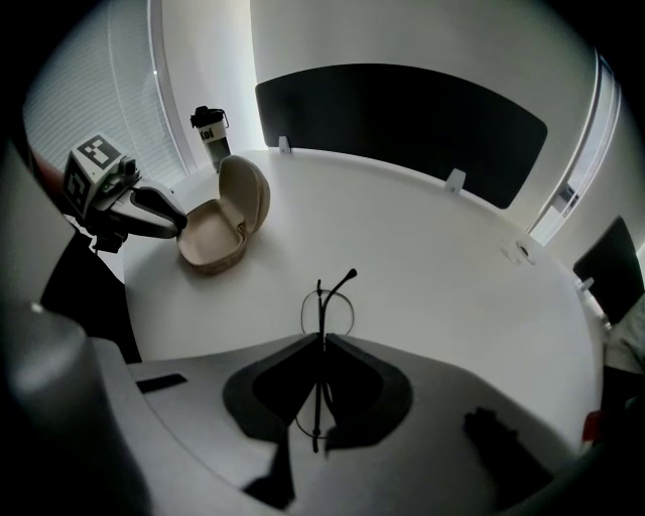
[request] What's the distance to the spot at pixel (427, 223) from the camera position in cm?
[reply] 22.3 centimeters
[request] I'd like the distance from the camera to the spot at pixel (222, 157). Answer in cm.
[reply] 37.8 centimeters
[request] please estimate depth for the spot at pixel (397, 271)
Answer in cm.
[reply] 16.7 centimeters
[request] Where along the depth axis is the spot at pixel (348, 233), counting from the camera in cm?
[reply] 20.8 centimeters
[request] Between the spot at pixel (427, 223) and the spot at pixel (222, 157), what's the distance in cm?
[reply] 57.7 centimeters
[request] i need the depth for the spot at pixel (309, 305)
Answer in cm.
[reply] 14.4 centimeters
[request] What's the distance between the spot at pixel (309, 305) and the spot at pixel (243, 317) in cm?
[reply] 6.8 centimeters
